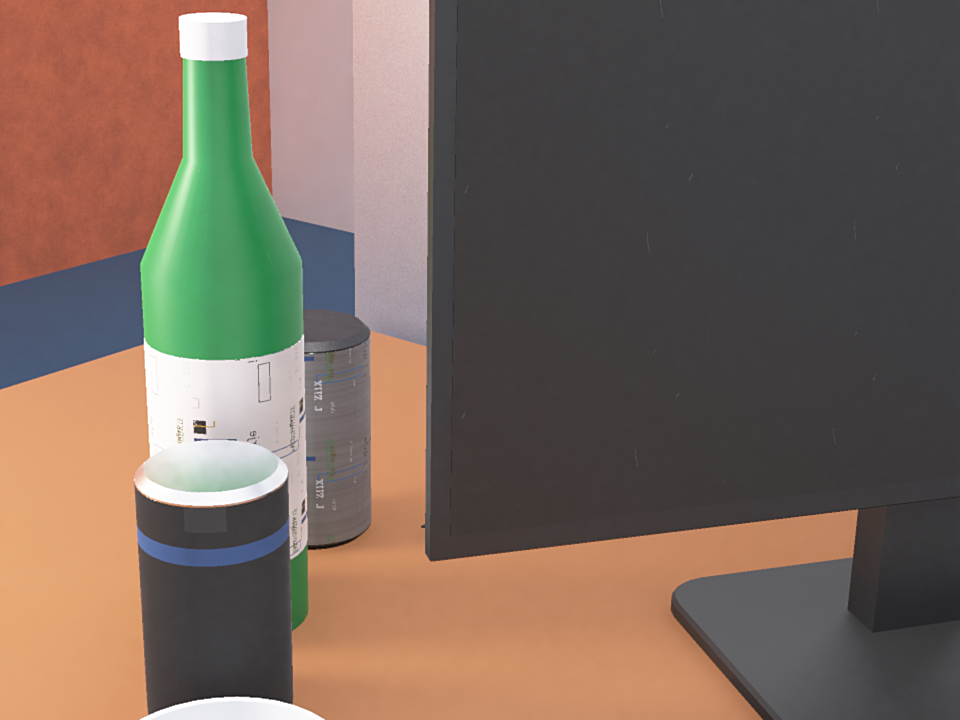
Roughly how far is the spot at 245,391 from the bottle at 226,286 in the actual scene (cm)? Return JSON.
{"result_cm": 5.2}
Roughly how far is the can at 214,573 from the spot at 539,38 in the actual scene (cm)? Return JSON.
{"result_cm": 25.9}
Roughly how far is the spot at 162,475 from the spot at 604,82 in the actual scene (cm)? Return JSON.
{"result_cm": 24.9}
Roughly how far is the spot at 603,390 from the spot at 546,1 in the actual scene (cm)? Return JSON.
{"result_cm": 16.9}
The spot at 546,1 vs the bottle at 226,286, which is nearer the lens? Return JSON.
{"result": "spot at 546,1"}
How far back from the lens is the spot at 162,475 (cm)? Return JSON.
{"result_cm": 68.5}
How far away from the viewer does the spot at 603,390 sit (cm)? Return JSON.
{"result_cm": 69.4}
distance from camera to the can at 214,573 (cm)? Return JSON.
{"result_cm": 67.7}
